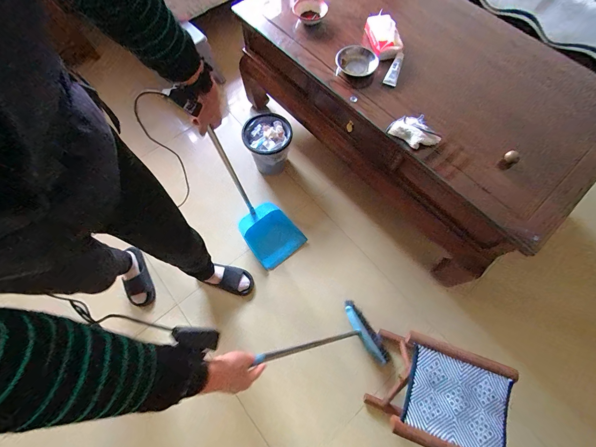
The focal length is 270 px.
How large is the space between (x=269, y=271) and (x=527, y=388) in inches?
52.55

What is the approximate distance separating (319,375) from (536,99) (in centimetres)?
134.0

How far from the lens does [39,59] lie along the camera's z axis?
1.046 ft

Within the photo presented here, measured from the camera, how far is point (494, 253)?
0.90 m

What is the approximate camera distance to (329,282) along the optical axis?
1.26 metres

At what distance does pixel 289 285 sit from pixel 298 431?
0.57 m

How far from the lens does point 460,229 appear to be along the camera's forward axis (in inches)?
37.31

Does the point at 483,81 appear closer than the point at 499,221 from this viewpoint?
No

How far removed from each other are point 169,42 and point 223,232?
949mm

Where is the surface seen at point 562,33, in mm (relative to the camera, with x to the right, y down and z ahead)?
(1524, -1094, 1528)

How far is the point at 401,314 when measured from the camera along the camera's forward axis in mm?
1182

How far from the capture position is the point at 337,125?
110.7 cm

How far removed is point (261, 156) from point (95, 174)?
974 millimetres

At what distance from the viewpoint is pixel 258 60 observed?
1262 millimetres

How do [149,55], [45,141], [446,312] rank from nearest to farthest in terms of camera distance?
[45,141] → [149,55] → [446,312]

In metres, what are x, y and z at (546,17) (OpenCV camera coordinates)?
(1.439, -1.191, 1.535)

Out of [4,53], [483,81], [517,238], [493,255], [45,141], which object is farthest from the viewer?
[483,81]

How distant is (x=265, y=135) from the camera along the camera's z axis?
1282mm

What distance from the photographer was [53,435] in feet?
3.73

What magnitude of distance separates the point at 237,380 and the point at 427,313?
99.7 cm

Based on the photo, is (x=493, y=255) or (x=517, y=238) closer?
(x=517, y=238)

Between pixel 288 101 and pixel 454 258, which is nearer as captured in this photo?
pixel 454 258

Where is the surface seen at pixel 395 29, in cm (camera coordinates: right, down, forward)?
(35.7, -71.0, 97.3)
